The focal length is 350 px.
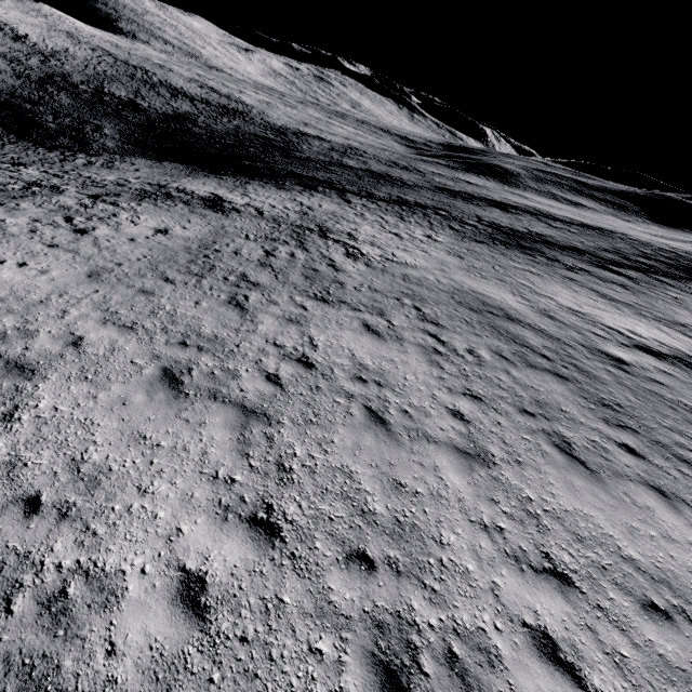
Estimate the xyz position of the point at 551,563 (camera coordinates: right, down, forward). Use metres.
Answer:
(2.98, 3.15, 5.01)

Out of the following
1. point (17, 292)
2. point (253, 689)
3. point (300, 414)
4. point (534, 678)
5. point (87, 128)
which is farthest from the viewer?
point (87, 128)

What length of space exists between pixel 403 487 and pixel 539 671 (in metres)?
2.53

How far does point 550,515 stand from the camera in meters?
5.79

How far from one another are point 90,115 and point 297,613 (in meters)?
72.5

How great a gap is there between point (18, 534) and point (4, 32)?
109 m

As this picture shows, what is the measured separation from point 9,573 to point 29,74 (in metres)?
88.2

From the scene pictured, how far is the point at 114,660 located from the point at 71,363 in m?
5.17

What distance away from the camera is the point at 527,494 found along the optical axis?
239 inches

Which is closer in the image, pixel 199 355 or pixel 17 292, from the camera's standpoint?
pixel 199 355

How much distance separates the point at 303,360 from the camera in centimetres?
829

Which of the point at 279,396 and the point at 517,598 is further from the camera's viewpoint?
the point at 279,396

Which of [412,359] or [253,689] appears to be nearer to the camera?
[253,689]

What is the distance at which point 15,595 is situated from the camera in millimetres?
3422

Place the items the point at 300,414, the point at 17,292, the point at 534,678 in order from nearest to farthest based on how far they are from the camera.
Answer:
the point at 534,678, the point at 300,414, the point at 17,292

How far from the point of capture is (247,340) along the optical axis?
28.2ft

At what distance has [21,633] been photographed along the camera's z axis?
320 cm

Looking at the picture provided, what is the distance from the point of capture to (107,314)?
27.3 ft

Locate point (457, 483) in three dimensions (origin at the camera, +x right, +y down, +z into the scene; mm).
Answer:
(1924, 2370, 5949)

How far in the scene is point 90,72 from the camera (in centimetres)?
6788

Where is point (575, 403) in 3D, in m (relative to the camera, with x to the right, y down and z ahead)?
(6.15, 1.55, 9.26)

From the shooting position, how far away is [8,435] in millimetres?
4922

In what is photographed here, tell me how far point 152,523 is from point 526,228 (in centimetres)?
3928
